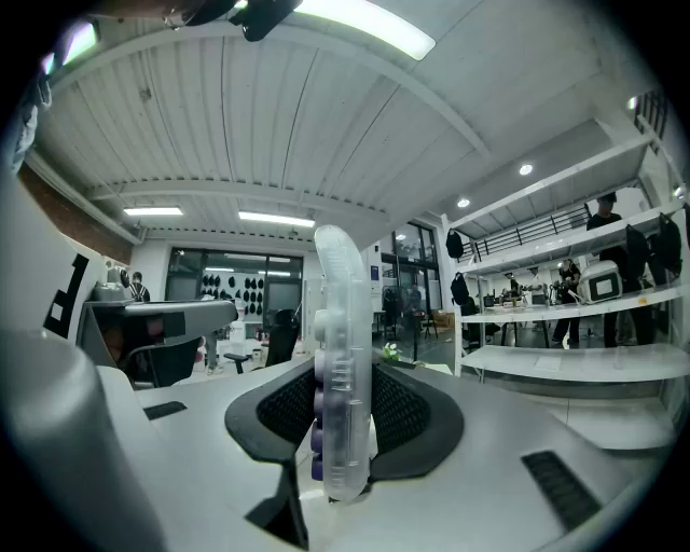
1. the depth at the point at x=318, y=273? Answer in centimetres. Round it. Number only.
421
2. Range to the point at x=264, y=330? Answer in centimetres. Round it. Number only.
362
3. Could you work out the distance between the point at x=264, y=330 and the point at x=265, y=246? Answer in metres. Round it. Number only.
2.07
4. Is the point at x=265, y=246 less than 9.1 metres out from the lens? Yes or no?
Yes.
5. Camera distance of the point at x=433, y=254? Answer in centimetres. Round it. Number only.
683
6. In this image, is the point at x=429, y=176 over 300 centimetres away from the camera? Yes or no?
No.
